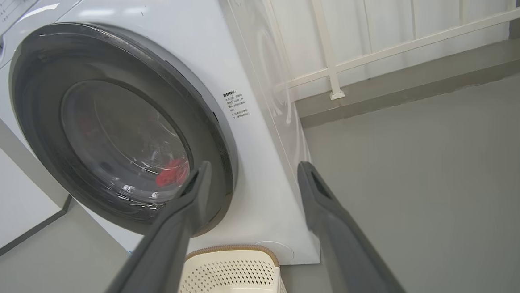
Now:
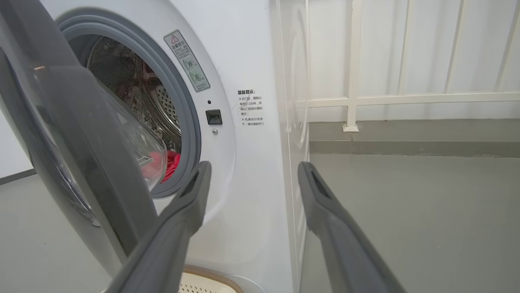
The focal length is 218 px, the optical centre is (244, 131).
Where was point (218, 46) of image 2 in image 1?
[198, 65]
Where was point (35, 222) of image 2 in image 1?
[81, 255]
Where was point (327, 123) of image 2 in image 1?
[314, 97]
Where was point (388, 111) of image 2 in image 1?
[369, 69]
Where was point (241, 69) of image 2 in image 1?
[220, 77]
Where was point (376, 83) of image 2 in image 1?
[350, 47]
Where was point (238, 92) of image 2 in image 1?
[223, 95]
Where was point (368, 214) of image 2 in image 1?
[369, 166]
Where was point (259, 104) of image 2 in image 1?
[241, 100]
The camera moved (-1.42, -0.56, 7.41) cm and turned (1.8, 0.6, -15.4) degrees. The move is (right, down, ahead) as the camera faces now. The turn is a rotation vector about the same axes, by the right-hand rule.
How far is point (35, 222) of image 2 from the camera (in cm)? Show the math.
Match in image 1: (81, 255)
Lens distortion: too large to triangulate
Estimated depth ≈ 86.2 cm
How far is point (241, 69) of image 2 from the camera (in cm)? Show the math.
Match in image 1: (220, 77)
Lens distortion: small
With the camera's turn undone = (220, 77) rotated by (-1.8, -0.6, 15.4) degrees = (232, 79)
Parallax in y = 79 - 69 = 10 px
Pixels from centre = 79 - 131 = -52 px
Depth = (focal length * move down - pixels from centre * move ahead) / parallax = (218 * (-0.56) - (-52) * 7.41) / 10 = (-122.08 - (-385.32)) / 10 = 263.24 / 10 = 26.3 cm
